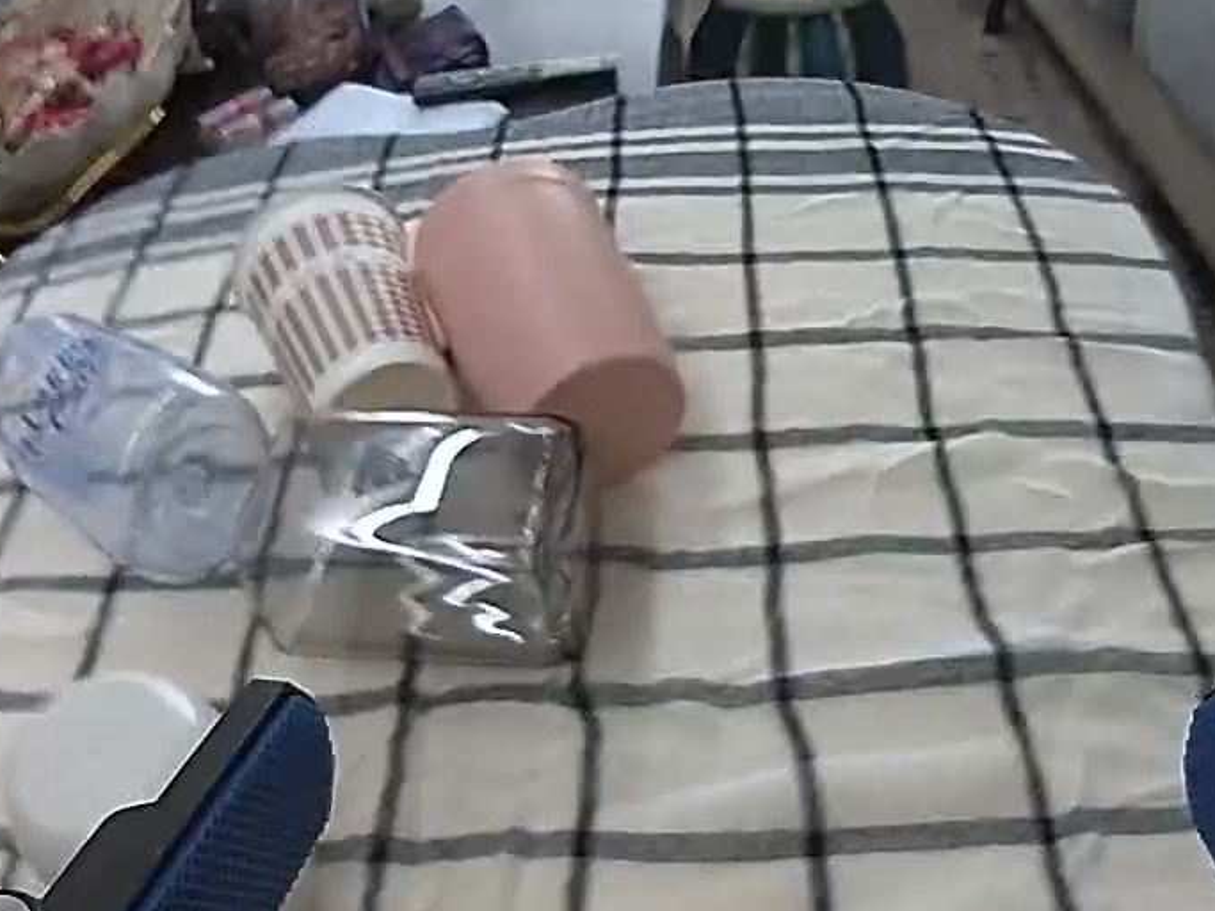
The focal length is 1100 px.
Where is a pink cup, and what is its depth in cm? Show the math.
Location: (559, 337)
Edge pixels: (456, 365), (641, 286)
Apparent size = sqrt((641 - 456)**2 + (365 - 286)**2) = 201 px
Actual size ~ 6.5 cm
Depth = focal length * actual size / apparent size = 1100 * 6.5 / 201 = 35.6 cm
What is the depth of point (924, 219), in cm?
46.2
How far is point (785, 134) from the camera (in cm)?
52.3
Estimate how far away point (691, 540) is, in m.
0.34
